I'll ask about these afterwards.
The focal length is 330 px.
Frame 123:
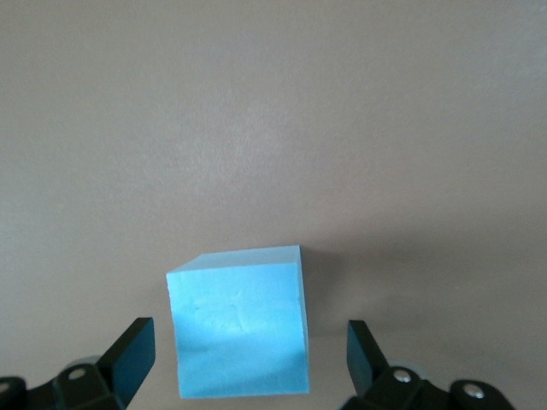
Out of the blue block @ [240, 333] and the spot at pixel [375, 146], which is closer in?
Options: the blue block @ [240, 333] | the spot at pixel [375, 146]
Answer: the blue block @ [240, 333]
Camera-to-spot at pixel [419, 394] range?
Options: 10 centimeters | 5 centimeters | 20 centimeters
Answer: 10 centimeters
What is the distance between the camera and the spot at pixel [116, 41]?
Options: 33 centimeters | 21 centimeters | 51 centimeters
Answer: 21 centimeters
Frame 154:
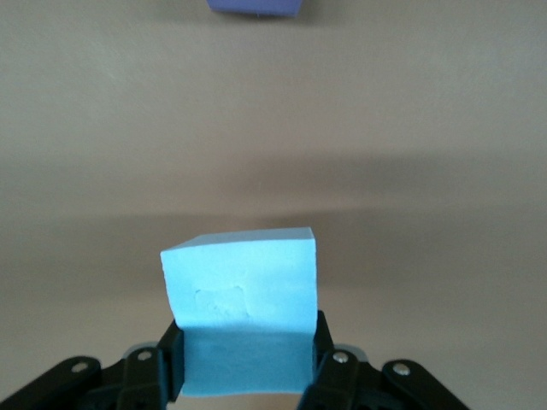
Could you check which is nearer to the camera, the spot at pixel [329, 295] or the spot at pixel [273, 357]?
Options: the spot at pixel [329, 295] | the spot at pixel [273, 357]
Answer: the spot at pixel [273, 357]
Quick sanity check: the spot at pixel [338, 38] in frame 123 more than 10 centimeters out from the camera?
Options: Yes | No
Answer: Yes
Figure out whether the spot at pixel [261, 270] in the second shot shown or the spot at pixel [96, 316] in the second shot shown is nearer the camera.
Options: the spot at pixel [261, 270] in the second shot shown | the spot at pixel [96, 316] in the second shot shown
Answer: the spot at pixel [261, 270] in the second shot shown
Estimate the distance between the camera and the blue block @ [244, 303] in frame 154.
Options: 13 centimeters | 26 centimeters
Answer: 13 centimeters
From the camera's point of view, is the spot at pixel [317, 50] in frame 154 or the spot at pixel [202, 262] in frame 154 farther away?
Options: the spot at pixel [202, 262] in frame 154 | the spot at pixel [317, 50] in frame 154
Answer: the spot at pixel [317, 50] in frame 154
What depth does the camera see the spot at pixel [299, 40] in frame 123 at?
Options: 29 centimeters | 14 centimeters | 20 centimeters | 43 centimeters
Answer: 20 centimeters
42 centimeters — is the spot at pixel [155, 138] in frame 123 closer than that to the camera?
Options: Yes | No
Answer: Yes
